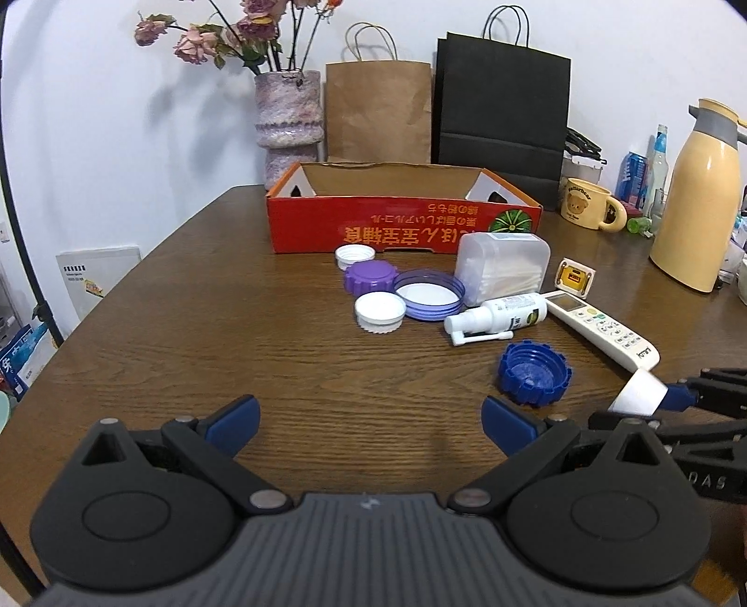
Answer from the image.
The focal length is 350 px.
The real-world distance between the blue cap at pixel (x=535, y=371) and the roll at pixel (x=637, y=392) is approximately 8.7 cm.
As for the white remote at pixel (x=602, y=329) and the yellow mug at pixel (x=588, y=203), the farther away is the yellow mug.
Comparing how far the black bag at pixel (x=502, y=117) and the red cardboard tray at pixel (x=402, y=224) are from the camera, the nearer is the red cardboard tray.
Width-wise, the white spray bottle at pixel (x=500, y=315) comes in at 3.3 cm.
